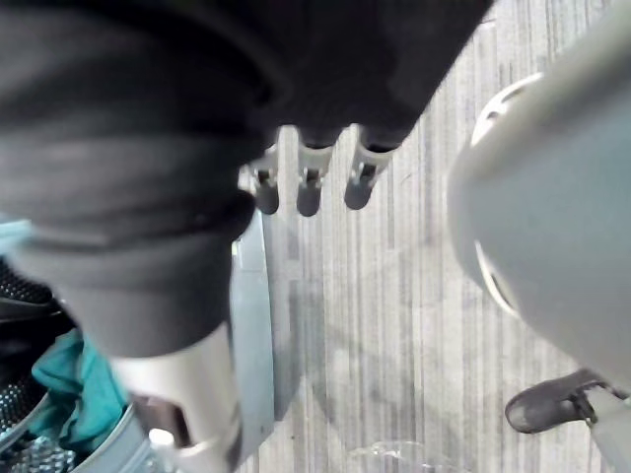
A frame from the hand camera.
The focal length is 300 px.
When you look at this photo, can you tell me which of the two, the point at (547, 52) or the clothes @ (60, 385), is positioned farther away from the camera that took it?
the point at (547, 52)

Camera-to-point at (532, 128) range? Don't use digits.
four inches

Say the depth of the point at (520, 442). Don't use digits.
twenty-one inches

